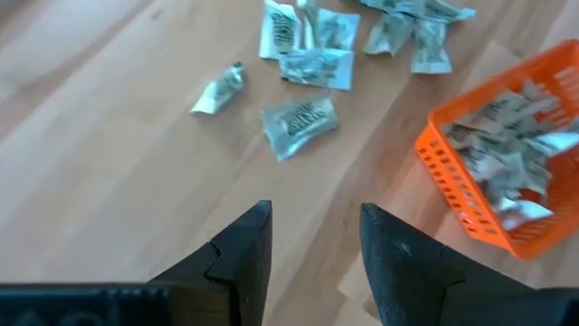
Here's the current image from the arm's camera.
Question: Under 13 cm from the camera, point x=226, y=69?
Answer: nope

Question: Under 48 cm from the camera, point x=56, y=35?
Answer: yep

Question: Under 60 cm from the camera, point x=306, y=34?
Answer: yep

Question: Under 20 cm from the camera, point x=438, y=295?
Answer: yep

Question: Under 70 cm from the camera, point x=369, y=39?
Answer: yep

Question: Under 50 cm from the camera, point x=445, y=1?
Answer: yep

